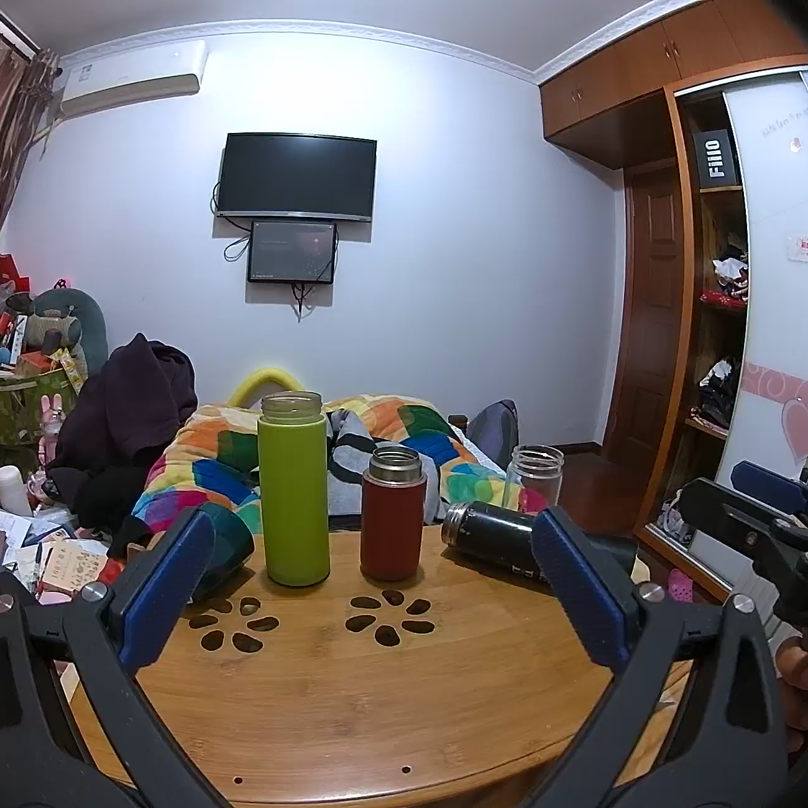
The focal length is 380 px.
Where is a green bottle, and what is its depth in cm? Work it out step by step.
Location: (292, 424)
Edge pixels: (260, 489), (326, 488)
Apparent size = sqrt((326 - 260)**2 + (489 - 488)**2) = 66 px
True size ~ 5.8 cm
Distance = focal length * true size / apparent size = 380 * 5.8 / 66 = 33.4 cm
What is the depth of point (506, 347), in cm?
206.5
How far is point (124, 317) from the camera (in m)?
1.557
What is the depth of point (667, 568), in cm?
113.8
